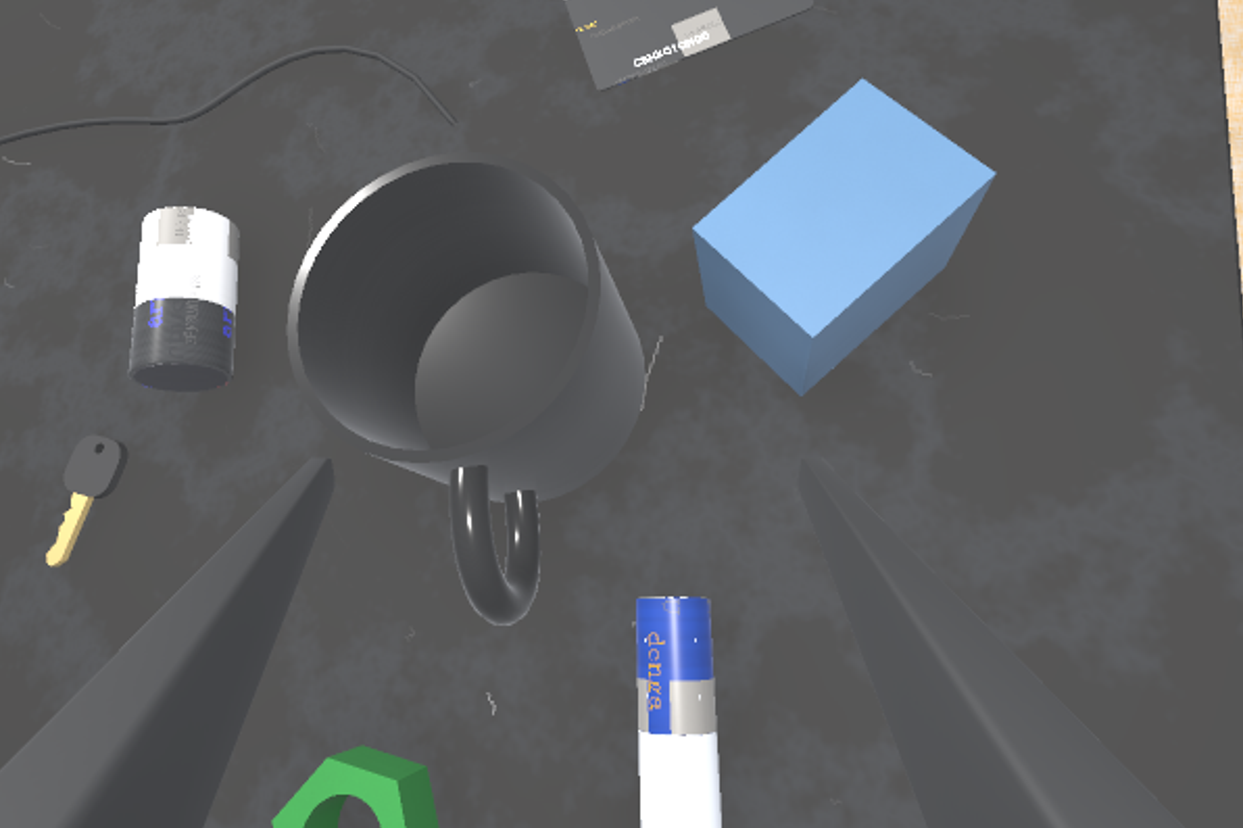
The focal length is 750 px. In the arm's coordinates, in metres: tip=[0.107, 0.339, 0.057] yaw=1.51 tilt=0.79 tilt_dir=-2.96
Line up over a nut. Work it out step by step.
Nut: pixel (378, 785)
Going straight down, the gripper lands at: (638, 520)
Error right in the picture ≈ -0.072 m
Error up in the picture ≈ -0.071 m
Picture right, in the arm's axes = (cos(yaw), sin(yaw)) = (cos(1.51), sin(1.51)) = (0.061, 0.998)
Picture up, in the arm's axes = (-sin(yaw), cos(yaw)) = (-0.998, 0.061)
Move = error right × picture right + error up × picture up = -0.072 × (0.061, 0.998) + (-0.071) × (-0.998, 0.061) = (0.066, -0.076) m
Goal = tip + move = (0.107, 0.339) + (0.066, -0.076) = (0.173, 0.263) m
Length of the move = √(0.066² + (-0.076)²) = 0.101 m
Lined up before the move (within 0.02 m)? 0.101 ≥ 0.02, so no
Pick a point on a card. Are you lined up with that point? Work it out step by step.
Card: pixel (685, 1)
Going straight down, the gripper lands at: (638, 520)
Error right in the picture ≈ 0.022 m
Error up in the picture ≈ 0.198 m
Picture right, in the arm's axes = (cos(yaw), sin(yaw)) = (cos(1.51), sin(1.51)) = (0.061, 0.998)
Picture up, in the arm's axes = (-sin(yaw), cos(yaw)) = (-0.998, 0.061)
Move = error right × picture right + error up × picture up = 0.022 × (0.061, 0.998) + 0.198 × (-0.998, 0.061) = (-0.196, 0.034) m
Goal = tip + move = (0.107, 0.339) + (-0.196, 0.034) = (-0.089, 0.373) m
Length of the move = √((-0.196)² + 0.034²) = 0.199 m
Lined up (within 0.02 m)? 0.199 ≥ 0.02, so no
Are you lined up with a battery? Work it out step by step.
Battery: pixel (676, 726)
Going straight down, the gripper lands at: (638, 520)
Error right in the picture ≈ 0.011 m
Error up in the picture ≈ -0.054 m
Picture right, in the arm's axes = (cos(yaw), sin(yaw)) = (cos(1.51), sin(1.51)) = (0.061, 0.998)
Picture up, in the arm's axes = (-sin(yaw), cos(yaw)) = (-0.998, 0.061)
Move = error right × picture right + error up × picture up = 0.011 × (0.061, 0.998) + (-0.054) × (-0.998, 0.061) = (0.055, 0.008) m
Goal = tip + move = (0.107, 0.339) + (0.055, 0.008) = (0.162, 0.347) m
Length of the move = √(0.055² + 0.008²) = 0.056 m
Lined up (within 0.02 m)? 0.056 ≥ 0.02, so no
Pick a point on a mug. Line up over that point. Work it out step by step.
Mug: pixel (470, 349)
Going straight down, the gripper lands at: (638, 520)
Error right in the picture ≈ -0.058 m
Error up in the picture ≈ 0.060 m
Picture right, in the arm's axes = (cos(yaw), sin(yaw)) = (cos(1.51), sin(1.51)) = (0.061, 0.998)
Picture up, in the arm's axes = (-sin(yaw), cos(yaw)) = (-0.998, 0.061)
Move = error right × picture right + error up × picture up = -0.058 × (0.061, 0.998) + 0.060 × (-0.998, 0.061) = (-0.063, -0.054) m
Goal = tip + move = (0.107, 0.339) + (-0.063, -0.054) = (0.044, 0.285) m
Length of the move = √((-0.063)² + (-0.054)²) = 0.083 m
Lined up before the move (within 0.02 m)? 0.083 ≥ 0.02, so no
